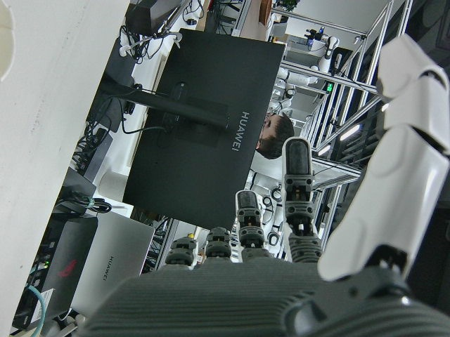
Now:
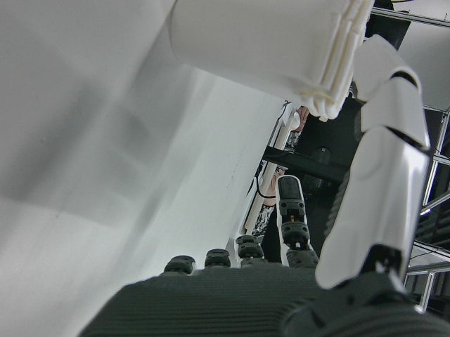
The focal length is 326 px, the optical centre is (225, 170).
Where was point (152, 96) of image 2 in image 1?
out of view
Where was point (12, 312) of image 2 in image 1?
out of view
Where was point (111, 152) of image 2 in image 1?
out of view
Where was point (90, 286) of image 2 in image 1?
out of view
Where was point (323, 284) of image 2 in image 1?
on the gripper
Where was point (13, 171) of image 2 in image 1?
out of view
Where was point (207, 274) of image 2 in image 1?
on the gripper
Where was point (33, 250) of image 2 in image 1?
out of view
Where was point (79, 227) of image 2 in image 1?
out of view
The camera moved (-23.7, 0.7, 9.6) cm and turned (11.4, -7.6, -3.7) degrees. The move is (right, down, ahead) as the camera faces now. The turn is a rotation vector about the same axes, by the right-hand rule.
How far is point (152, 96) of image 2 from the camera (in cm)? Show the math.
Match in image 1: out of view, so can't triangulate
Estimated depth ~ 18.9 cm
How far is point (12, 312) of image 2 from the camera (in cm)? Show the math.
Match in image 1: out of view, so can't triangulate
Estimated depth ~ 14.1 cm
